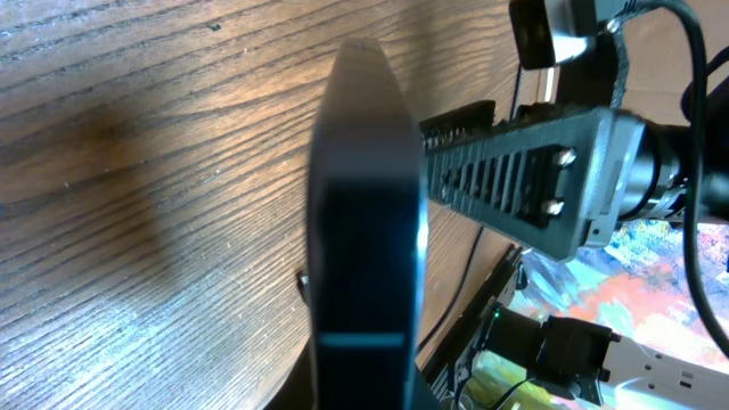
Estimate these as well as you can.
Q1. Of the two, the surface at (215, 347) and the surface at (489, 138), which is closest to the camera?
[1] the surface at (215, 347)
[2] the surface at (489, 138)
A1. [2] the surface at (489, 138)

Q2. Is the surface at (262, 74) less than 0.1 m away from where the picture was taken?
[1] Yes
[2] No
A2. [2] No

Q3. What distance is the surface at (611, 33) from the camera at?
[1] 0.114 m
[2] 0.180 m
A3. [2] 0.180 m

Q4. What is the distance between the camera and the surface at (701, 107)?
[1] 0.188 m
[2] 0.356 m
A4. [1] 0.188 m

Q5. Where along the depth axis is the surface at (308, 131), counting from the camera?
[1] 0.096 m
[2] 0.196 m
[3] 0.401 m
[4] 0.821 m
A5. [2] 0.196 m

